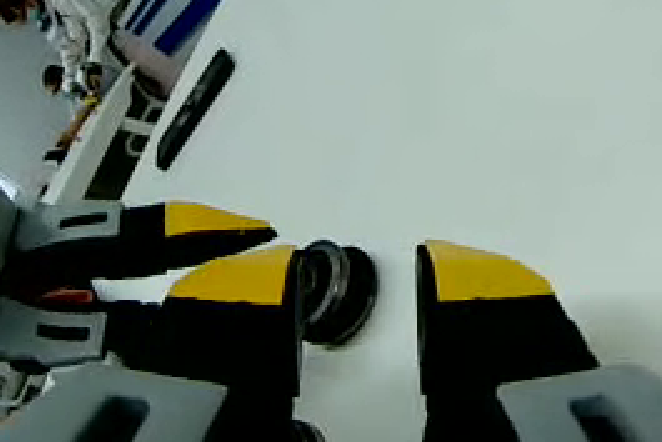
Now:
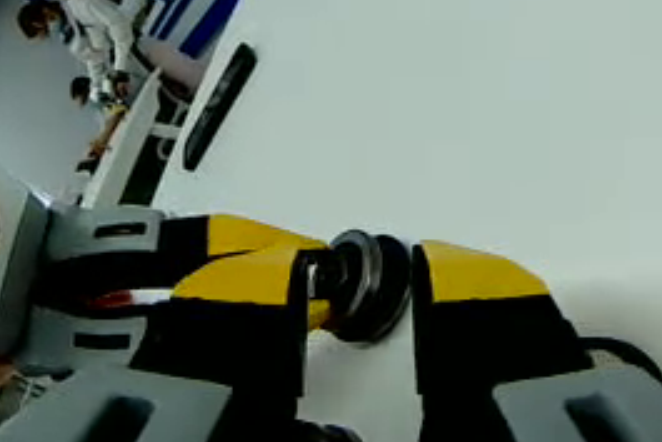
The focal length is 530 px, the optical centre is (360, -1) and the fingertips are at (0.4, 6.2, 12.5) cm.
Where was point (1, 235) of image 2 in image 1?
out of view
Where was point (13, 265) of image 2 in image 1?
out of view
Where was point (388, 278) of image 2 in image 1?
[354, 286]
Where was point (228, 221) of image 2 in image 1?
[182, 207]
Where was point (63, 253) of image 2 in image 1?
[31, 243]
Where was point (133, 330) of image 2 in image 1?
[93, 324]
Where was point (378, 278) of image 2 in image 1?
[345, 286]
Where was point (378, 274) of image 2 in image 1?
[345, 282]
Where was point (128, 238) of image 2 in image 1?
[90, 227]
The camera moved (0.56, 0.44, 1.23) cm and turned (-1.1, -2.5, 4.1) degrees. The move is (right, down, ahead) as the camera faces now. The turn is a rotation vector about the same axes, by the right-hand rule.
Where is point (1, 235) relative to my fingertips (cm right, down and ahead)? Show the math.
Same point in image 1: out of view, so can't triangulate
Depth by eye ~ 15.7 cm
Right of the camera ~ -14.1 cm
Down from the camera ~ 9.3 cm
From the fingertips = (right, down, depth) - fingertips = (-14.1, 9.3, 15.7) - (0.4, 6.2, 12.5) = (-14.5, 3.1, 3.2) cm
If I closed now, would that point be between the fingertips? no
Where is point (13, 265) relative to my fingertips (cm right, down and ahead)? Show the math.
Same point in image 1: out of view, so can't triangulate
Depth by eye ~ 15.6 cm
Right of the camera ~ -13.7 cm
Down from the camera ~ 10.5 cm
From the fingertips = (right, down, depth) - fingertips = (-13.7, 10.5, 15.6) - (0.4, 6.2, 12.5) = (-14.1, 4.3, 3.1) cm
If I closed now, would that point be between the fingertips? no
